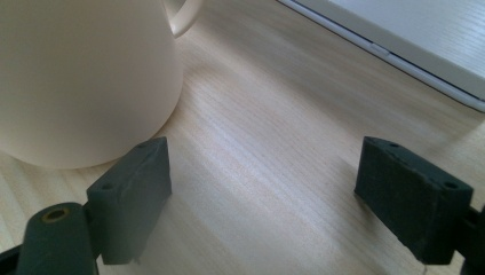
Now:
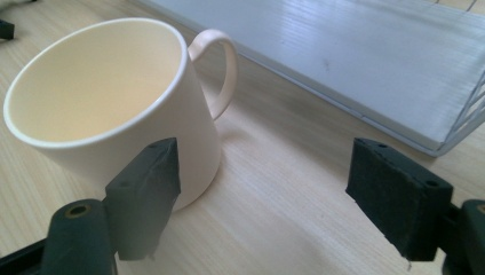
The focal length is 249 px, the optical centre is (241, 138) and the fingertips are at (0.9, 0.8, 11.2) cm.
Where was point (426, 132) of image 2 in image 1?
[484, 73]
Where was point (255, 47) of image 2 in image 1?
out of view
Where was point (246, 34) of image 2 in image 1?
out of view
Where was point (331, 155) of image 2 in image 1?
[340, 101]
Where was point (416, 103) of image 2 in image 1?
[469, 37]
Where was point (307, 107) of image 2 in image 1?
[310, 40]
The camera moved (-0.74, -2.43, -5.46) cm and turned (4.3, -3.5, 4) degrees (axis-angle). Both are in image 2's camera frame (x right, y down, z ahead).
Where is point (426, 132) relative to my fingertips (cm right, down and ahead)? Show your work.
Match in image 1: (484, 73)
Lens distortion: small
With the camera's turn undone = (484, 73) rotated by (-4.3, 3.5, -4) degrees = (505, 71)
Disparity in x = 505 - 426 = 79 px
Pixels from centre = 505 - 241 = 264 px
Depth = (focal length * move right - pixels from centre * move ahead) / disparity = (249 * (-0.74) - 264 * (-5.46)) / 79 = (-184.26 - (-1441.44)) / 79 = 1257.18 / 79 = 15.9 cm
Right of the camera = (x - centre x) * depth / focal length = (426 - 241) * 15.9 / 249 = 11.8 cm
Down from the camera = (y - centre y) * depth / focal length = (132 - 138) * 15.9 / 249 = -0.4 cm
Offset = (right, down, depth) - fingertips = (11.8, -0.4, 15.9) - (0.9, 0.8, 11.2) = (10.9, -1.2, 4.7) cm
Between the fingers? no
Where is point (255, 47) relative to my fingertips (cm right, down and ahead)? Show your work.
Match in image 1: out of view, so can't triangulate
Depth by eye: about 22.5 cm
Right of the camera = (x - centre x) * depth / focal length = (255 - 241) * 22.5 / 249 = 1.3 cm
Down from the camera = (y - centre y) * depth / focal length = (47 - 138) * 22.5 / 249 = -8.2 cm
Offset = (right, down, depth) - fingertips = (1.3, -8.2, 22.5) - (0.9, 0.8, 11.2) = (0.4, -9.0, 11.3) cm
Between the fingers? no
